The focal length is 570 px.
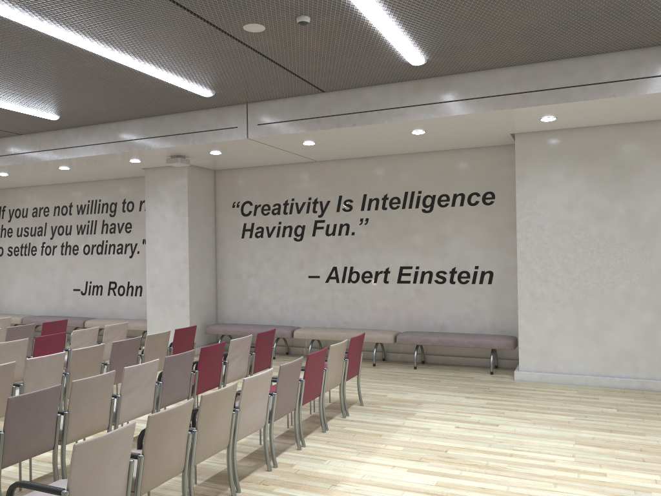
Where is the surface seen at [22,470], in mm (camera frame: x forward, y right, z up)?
(5000, -2692, -1938)

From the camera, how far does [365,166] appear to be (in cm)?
997

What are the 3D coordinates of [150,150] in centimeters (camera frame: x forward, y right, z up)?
(900, -284, 154)

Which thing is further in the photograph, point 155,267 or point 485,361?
point 155,267

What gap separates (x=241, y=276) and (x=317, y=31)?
6.27 metres

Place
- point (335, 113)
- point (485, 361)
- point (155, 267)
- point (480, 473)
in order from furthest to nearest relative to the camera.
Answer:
1. point (155, 267)
2. point (485, 361)
3. point (335, 113)
4. point (480, 473)

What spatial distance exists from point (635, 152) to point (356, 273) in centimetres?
467

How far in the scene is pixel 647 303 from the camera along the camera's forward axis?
7.48 metres

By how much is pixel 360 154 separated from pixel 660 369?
541 centimetres

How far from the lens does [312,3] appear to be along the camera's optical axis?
4.92 meters

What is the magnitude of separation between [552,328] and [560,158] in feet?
7.72

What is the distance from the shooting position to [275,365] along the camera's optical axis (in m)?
9.45

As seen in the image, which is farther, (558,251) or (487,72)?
(558,251)

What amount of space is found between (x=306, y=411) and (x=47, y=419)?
312 cm

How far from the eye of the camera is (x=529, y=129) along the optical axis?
785cm

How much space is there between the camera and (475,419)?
629cm

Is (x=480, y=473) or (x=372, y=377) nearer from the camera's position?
(x=480, y=473)

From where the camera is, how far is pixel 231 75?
22.5ft

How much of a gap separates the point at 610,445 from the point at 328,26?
4.76 meters

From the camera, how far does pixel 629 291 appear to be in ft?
24.8

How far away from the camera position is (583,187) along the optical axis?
7.79m

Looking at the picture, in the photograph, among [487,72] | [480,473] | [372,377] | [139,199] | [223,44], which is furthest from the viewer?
[139,199]

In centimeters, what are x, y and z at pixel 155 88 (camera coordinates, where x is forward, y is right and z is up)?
(734, -225, 205)
